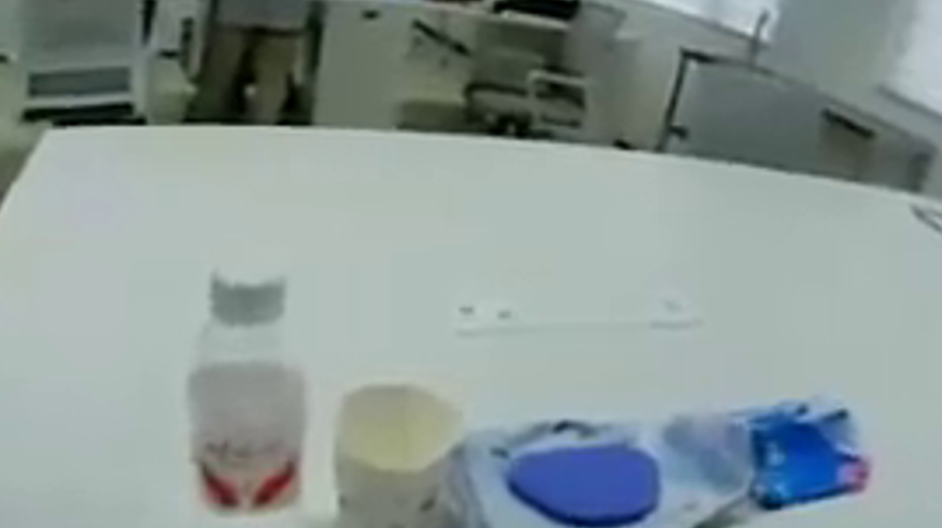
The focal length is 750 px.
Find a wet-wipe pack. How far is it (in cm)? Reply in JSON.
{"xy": [579, 487], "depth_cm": 48.6}
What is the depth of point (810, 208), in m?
1.301
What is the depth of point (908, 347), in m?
0.845
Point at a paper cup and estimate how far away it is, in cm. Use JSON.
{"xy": [393, 473], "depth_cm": 36.1}
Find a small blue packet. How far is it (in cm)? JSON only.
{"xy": [807, 452], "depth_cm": 58.1}
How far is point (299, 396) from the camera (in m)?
0.330
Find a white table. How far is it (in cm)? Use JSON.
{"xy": [551, 298], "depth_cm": 74.5}
